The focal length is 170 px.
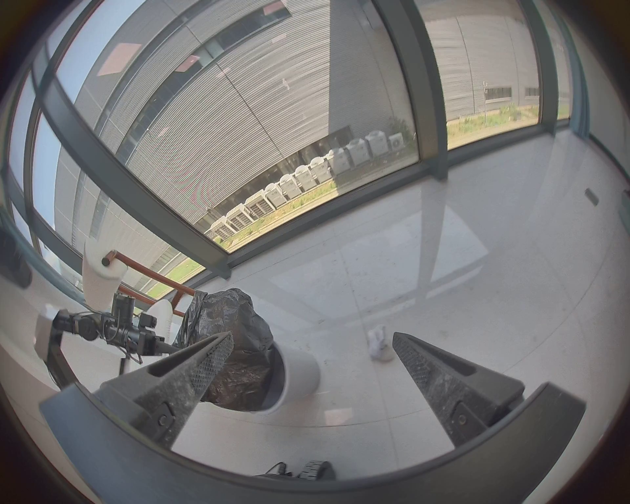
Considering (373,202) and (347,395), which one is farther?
(373,202)

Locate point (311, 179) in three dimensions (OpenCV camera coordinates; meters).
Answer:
(-0.010, -0.389, 0.864)

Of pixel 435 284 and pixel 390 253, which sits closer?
pixel 435 284

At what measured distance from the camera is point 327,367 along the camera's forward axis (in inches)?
21.43

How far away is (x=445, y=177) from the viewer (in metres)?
0.714

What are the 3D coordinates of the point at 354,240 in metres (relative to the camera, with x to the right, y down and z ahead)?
(0.196, -0.060, 0.796)

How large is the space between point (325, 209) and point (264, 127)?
0.519 meters

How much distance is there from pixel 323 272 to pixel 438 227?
55.3cm

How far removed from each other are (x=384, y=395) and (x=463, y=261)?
54.1 centimetres

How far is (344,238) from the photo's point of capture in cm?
83.0

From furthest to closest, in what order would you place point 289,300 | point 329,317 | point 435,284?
1. point 289,300
2. point 329,317
3. point 435,284

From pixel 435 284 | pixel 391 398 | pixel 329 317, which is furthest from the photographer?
pixel 329 317

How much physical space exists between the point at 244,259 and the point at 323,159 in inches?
31.26

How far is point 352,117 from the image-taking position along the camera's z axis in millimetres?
648

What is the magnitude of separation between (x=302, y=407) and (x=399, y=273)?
2.050 ft

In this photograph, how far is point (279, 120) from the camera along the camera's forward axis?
0.633m

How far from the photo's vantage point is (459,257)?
51.8cm

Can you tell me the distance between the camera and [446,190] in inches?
27.08

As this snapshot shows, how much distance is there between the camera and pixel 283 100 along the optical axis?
1.868ft

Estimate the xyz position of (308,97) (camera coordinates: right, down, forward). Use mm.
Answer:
(-20, -664, 573)

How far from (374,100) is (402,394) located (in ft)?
3.766

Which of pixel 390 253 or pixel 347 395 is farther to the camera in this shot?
pixel 390 253

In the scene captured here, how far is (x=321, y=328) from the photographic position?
0.637 metres
